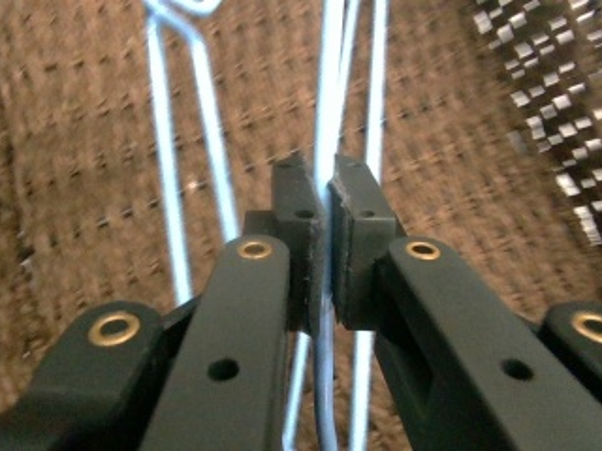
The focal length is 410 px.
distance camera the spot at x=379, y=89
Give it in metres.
0.208 metres
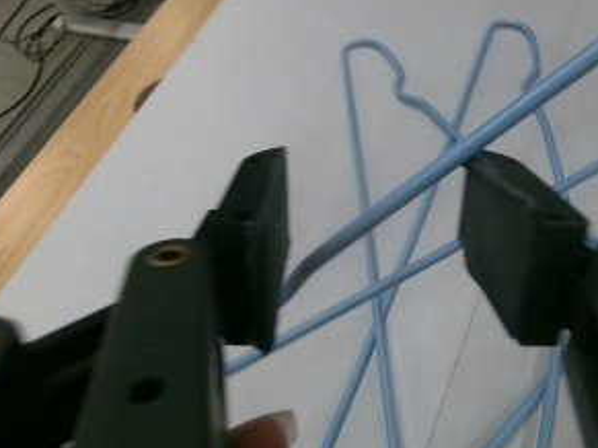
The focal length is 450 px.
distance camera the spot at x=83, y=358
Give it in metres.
0.077 metres
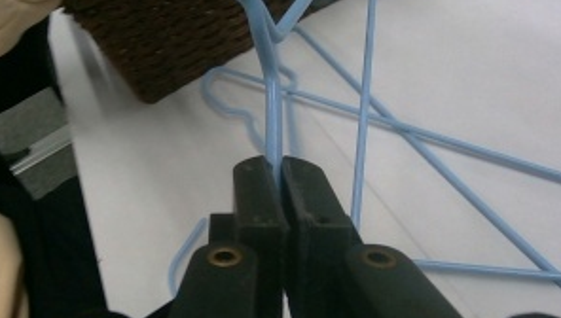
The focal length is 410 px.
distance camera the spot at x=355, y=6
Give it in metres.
0.394 metres
